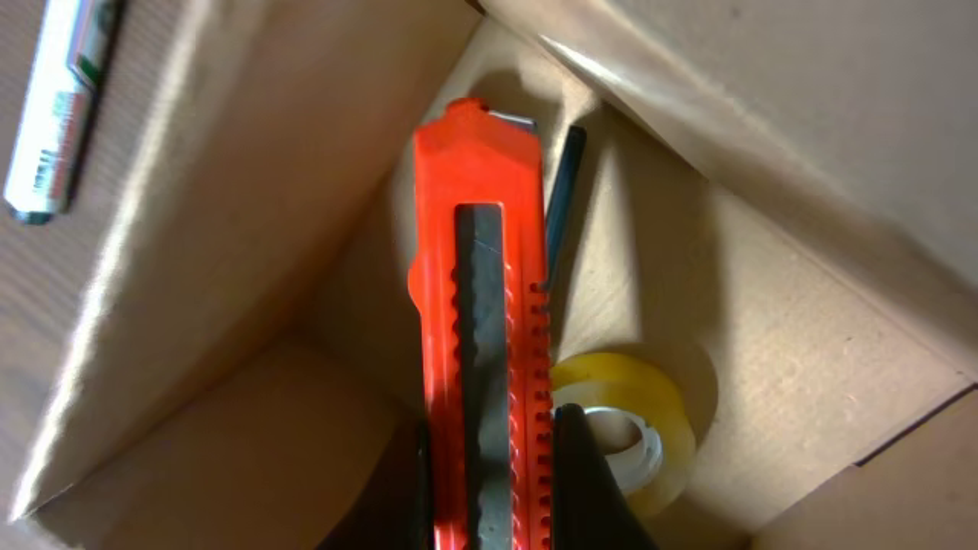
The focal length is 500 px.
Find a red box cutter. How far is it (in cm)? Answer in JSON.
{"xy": [477, 155], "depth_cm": 6.8}
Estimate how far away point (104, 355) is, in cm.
9.2
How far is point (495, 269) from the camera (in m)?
0.070
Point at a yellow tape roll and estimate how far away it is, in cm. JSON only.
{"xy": [602, 381], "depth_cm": 15.4}
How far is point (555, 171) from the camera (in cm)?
15.4
